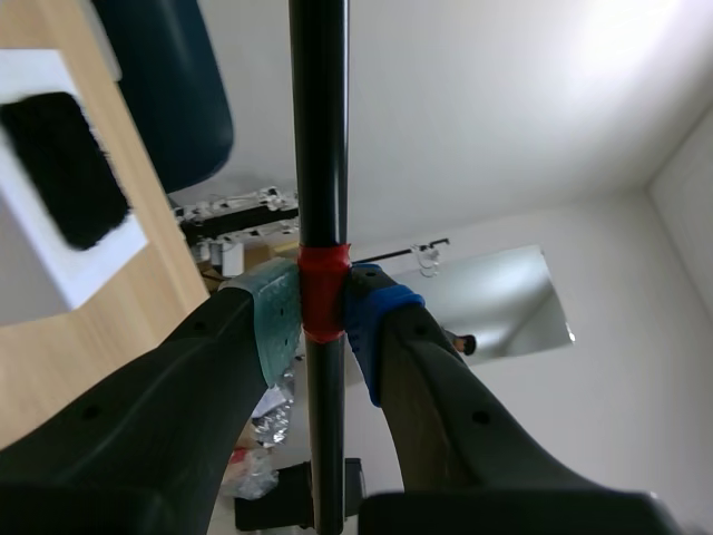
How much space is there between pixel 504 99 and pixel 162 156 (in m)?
1.605

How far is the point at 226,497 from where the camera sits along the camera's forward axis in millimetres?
2205

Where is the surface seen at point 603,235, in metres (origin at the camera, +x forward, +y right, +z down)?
(2.833, 1.569, -0.192)

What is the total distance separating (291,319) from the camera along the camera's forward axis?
4.68 inches

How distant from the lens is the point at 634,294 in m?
2.715

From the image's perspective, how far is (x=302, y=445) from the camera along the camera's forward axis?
265.8cm

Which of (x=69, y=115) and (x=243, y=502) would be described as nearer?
(x=69, y=115)

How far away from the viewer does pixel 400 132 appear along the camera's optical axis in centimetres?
194.4

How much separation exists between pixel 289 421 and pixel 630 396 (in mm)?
2031

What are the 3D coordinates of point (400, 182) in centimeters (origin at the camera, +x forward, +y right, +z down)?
(231.9, 19.5, -44.0)

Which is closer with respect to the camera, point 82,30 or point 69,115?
point 69,115

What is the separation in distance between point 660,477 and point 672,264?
4.188ft

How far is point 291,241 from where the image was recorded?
2.661m

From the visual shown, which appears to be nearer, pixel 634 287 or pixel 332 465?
pixel 332 465

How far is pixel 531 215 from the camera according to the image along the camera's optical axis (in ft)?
9.575

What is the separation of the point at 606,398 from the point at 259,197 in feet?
7.537

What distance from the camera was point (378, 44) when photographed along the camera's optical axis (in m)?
1.510
